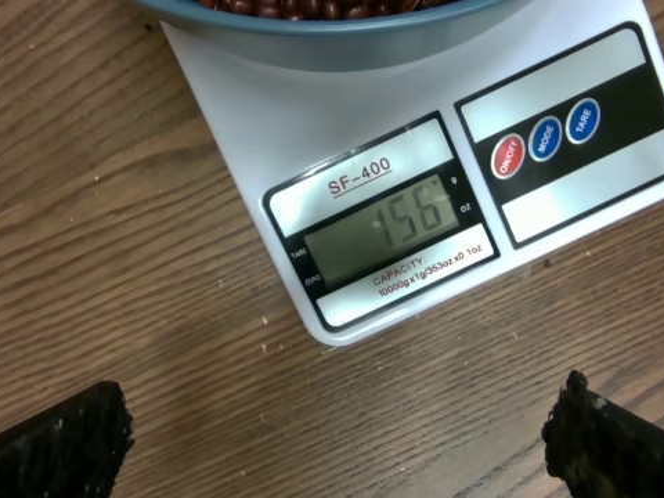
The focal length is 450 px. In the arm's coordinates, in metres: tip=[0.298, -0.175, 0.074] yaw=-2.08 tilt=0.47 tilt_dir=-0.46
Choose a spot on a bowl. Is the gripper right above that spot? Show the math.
Bowl: pixel (296, 39)
Where the gripper would land: (351, 346)
Offset right in the picture ≈ -0.009 m
Offset up in the picture ≈ 0.071 m
Picture right, in the arm's axes = (cos(yaw), sin(yaw)) = (cos(-2.08), sin(-2.08)) = (-0.487, -0.873)
Picture up, in the arm's axes = (-sin(yaw), cos(yaw)) = (0.873, -0.487)
Move = offset right × picture right + offset up × picture up = -0.009 × (-0.487, -0.873) + 0.071 × (0.873, -0.487) = (0.066, -0.027) m
Goal = tip + move = (0.298, -0.175) + (0.066, -0.027) = (0.364, -0.202) m
Length of the move = √(0.066² + (-0.027)²) = 0.071 m
Lined up (within 0.02 m)? 0.071 ≥ 0.02, so no
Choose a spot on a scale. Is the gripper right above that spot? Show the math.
Scale: pixel (425, 170)
Where the gripper would land: (351, 346)
Offset right in the picture ≈ 0.024 m
Offset up in the picture ≈ 0.063 m
Picture right, in the arm's axes = (cos(yaw), sin(yaw)) = (cos(-2.08), sin(-2.08)) = (-0.487, -0.873)
Picture up, in the arm's axes = (-sin(yaw), cos(yaw)) = (0.873, -0.487)
Move = offset right × picture right + offset up × picture up = 0.024 × (-0.487, -0.873) + 0.063 × (0.873, -0.487) = (0.043, -0.052) m
Goal = tip + move = (0.298, -0.175) + (0.043, -0.052) = (0.341, -0.227) m
Length of the move = √(0.043² + (-0.052)²) = 0.067 m
Lined up (within 0.02 m)? 0.067 ≥ 0.02, so no
